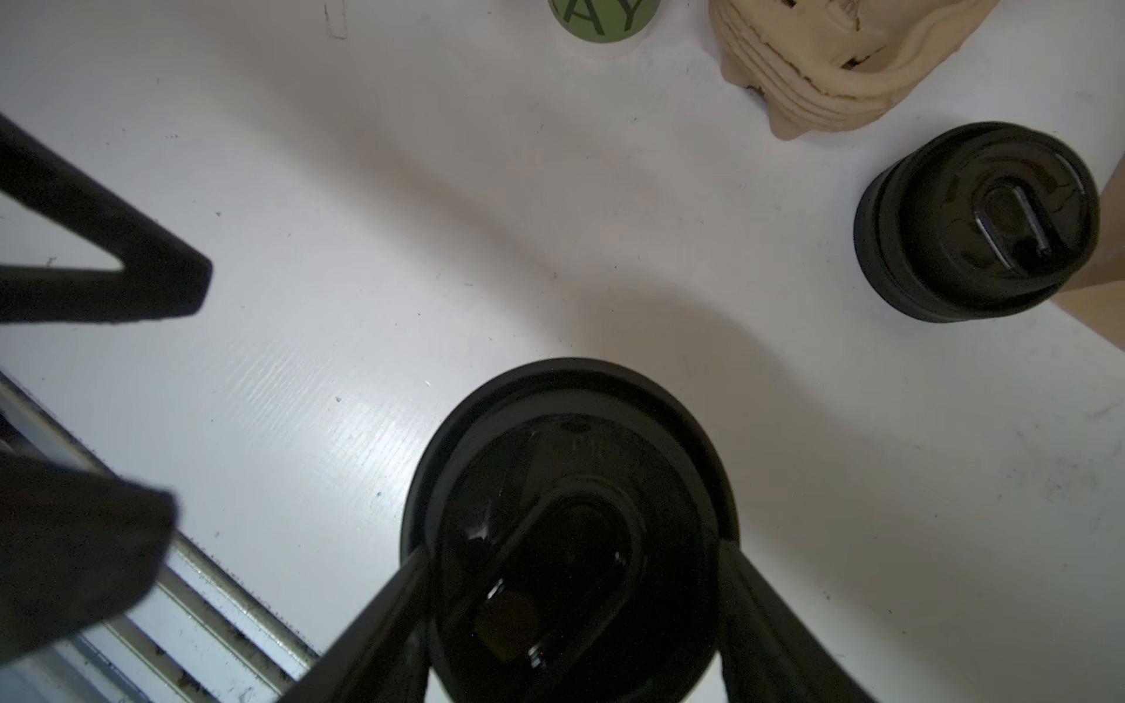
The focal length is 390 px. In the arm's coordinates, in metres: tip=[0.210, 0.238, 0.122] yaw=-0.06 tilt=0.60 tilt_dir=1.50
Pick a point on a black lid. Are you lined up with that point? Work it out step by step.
Black lid: at (568, 516)
Spot straight below the gripper: (570, 567)
Offset right in the picture ~ -0.001 m
Offset up in the picture ~ 0.012 m
Picture right, in the arm's axes = (cos(yaw), sin(yaw)) = (cos(-0.06), sin(-0.06)) = (0.998, -0.060)
Picture up, in the arm's axes = (-sin(yaw), cos(yaw)) = (0.060, 0.998)
Move = offset right * picture right + offset up * picture up = -0.001 * (0.998, -0.060) + 0.012 * (0.060, 0.998) = (0.000, 0.012) m
New position = tip + move = (0.210, 0.238) + (0.000, 0.012) = (0.210, 0.250) m
Distance to move = sqrt(0.000**2 + 0.012**2) = 0.012 m
Lined up (within 0.02 m)? 0.012 < 0.02, so yes
